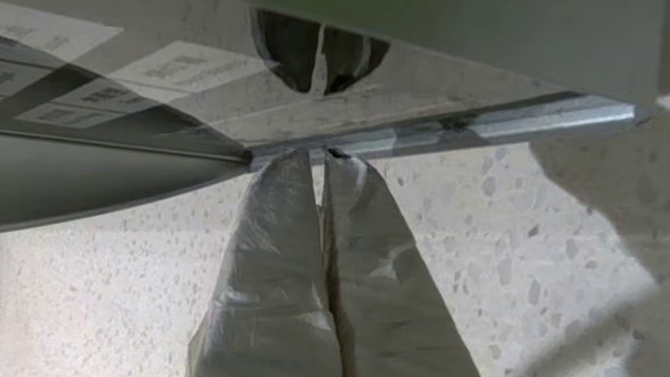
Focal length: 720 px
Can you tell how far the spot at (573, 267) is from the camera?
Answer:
Approx. 15.8 cm.
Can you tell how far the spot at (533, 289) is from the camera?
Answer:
Approx. 16.4 cm.
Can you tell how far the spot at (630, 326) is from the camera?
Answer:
Approx. 14.8 cm.
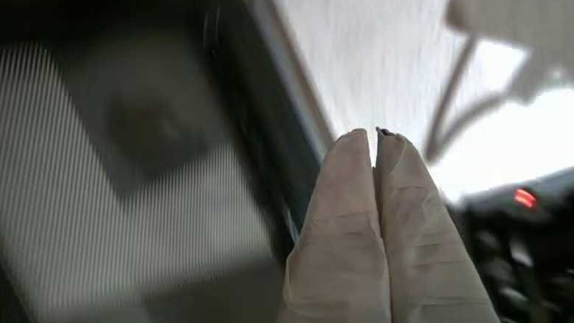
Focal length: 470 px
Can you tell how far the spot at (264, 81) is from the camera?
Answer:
Approx. 38.1 cm.
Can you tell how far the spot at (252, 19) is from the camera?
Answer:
Approx. 37.0 cm.
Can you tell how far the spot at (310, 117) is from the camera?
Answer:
Approx. 36.8 cm.
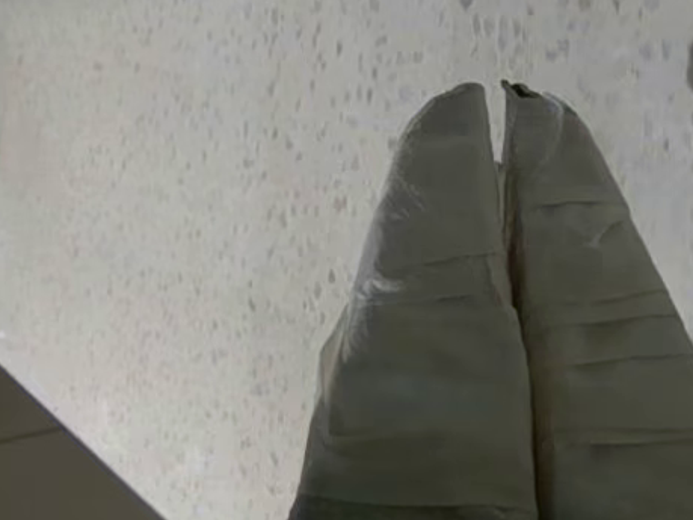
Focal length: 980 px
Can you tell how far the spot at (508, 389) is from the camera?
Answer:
Approx. 8.1 cm.
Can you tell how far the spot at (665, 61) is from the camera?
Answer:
Approx. 15.2 cm.
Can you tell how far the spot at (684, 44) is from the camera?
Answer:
Approx. 14.8 cm.
